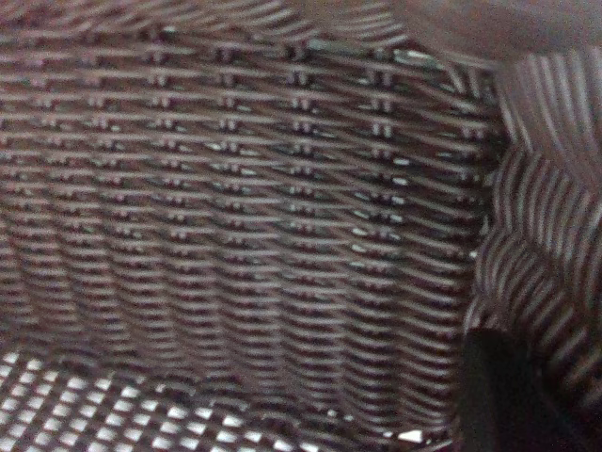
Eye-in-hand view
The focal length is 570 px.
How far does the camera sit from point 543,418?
Approximately 9.0cm.
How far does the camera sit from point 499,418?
Approximately 9.1cm.
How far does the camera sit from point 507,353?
Approximately 11.1cm.
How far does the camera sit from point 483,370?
Approximately 10.9cm.
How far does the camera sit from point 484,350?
Approximately 11.4cm.
